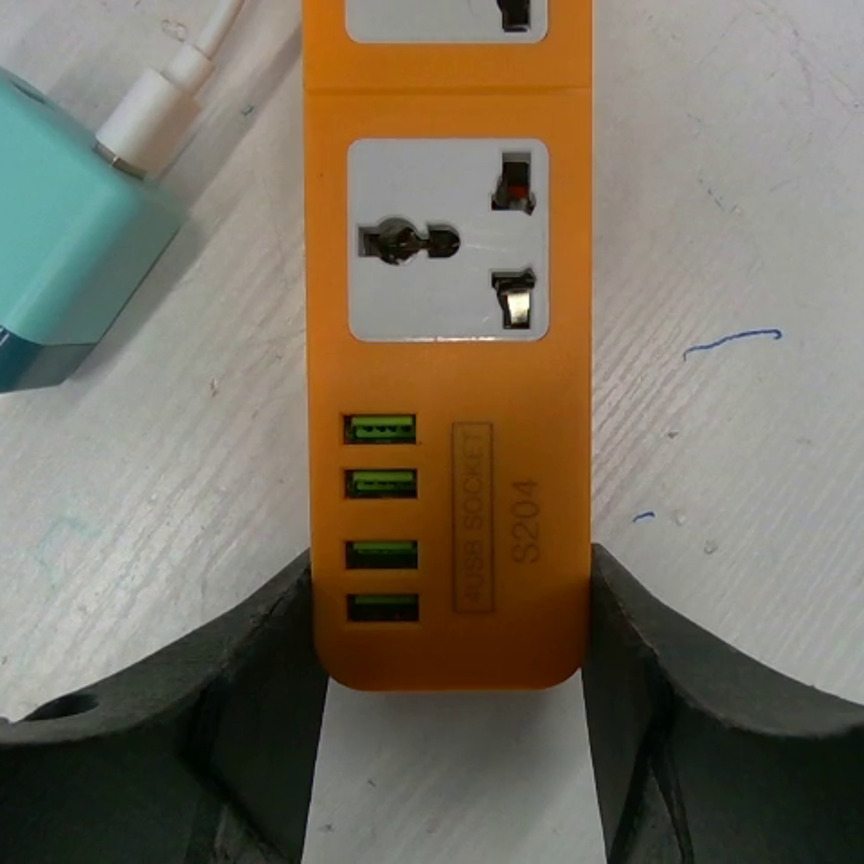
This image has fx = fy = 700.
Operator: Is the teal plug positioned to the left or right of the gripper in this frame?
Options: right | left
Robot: left
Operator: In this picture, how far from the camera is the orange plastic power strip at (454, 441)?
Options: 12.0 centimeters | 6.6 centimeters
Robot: 12.0 centimeters
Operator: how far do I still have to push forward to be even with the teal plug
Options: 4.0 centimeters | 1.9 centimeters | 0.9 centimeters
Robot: 1.9 centimeters
